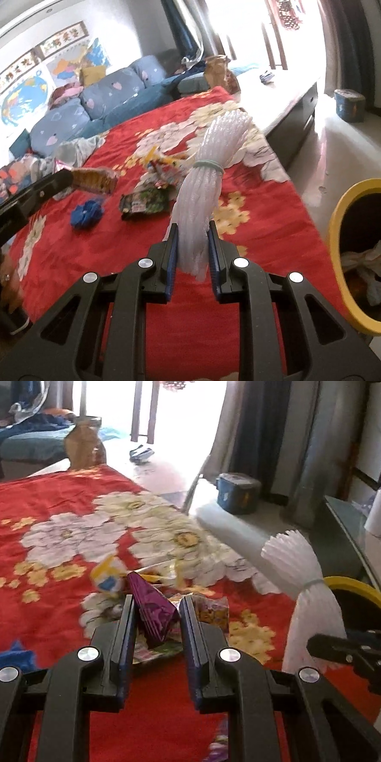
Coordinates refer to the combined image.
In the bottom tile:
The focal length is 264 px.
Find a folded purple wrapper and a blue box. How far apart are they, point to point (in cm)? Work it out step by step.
Folded purple wrapper: at (154, 616), depth ≈ 11.0 cm
Blue box: at (238, 492), depth ≈ 183.2 cm
Difference in the image plane ≈ 68.8 cm
Depth difference = 183.2 - 11.0 = 172.2 cm
Distance = √(difference in the image plane² + depth difference²) = √(68.8² + 172.2²) = 185.4 cm
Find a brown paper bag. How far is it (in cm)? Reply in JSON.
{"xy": [83, 442], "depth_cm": 100.0}
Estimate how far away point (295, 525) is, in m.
1.828
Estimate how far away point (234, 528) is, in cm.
174.1
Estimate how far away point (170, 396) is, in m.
2.696
